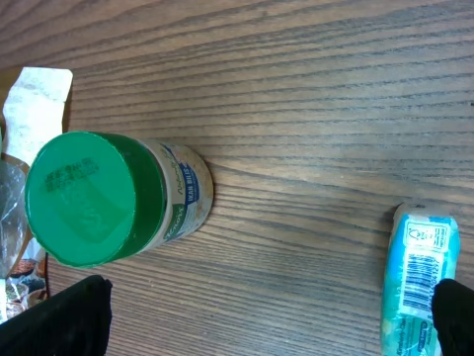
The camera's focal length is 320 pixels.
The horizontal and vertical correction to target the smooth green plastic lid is 8.6 cm to the left and 0.6 cm up.
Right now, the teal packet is 8.2 cm from the gripper tips.
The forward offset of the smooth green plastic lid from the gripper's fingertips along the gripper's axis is 6.2 cm.
